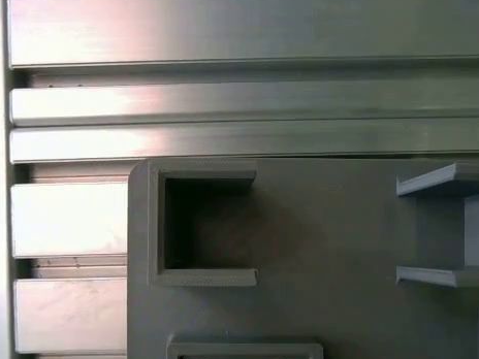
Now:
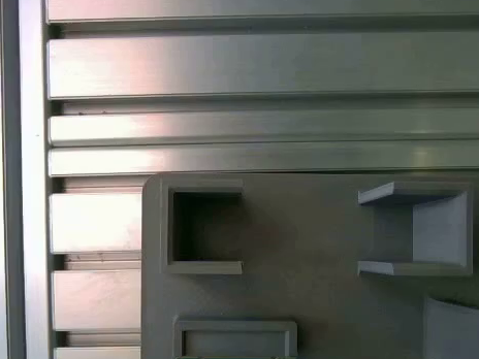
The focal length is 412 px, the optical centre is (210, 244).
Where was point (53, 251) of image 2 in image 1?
[16, 254]
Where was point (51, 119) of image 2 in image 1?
[13, 92]
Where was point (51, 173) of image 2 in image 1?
[13, 159]
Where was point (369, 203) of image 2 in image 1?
[411, 194]
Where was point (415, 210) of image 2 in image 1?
[467, 204]
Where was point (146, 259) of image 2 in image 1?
[132, 264]
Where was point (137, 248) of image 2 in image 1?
[121, 250]
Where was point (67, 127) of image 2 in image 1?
[34, 102]
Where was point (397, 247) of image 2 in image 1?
[445, 249]
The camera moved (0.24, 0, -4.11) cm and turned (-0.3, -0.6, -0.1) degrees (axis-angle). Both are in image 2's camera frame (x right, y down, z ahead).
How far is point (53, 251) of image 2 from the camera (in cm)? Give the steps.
In image 1: (16, 254)
Lens distortion: small
Without the rotation = (16, 254) rotated by (0.3, 0.6, 0.1) degrees = (21, 251)
Shift in x = 21 - 53 = -32 px
Pixels from centre = 21 - 210 = -189 px
Depth = (focal length * move right - pixels from centre * move ahead) / shift = (412 * 0.24 - (-189) * (-4.11)) / (-32) = (98.88 - 776.79) / (-32) = -677.91 / (-32) = 21.2 cm
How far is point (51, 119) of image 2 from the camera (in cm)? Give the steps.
In image 1: (13, 92)
Lens distortion: small
Without the rotation = (13, 92) rotated by (0.3, 0.6, 0.1) degrees = (18, 90)
Shift in x = 18 - 51 = -33 px
Pixels from centre = 18 - 210 = -192 px
Depth = (focal length * move right - pixels from centre * move ahead) / shift = (412 * 0.24 - (-192) * (-4.11)) / (-33) = (98.88 - 789.12) / (-33) = -690.24 / (-33) = 20.9 cm
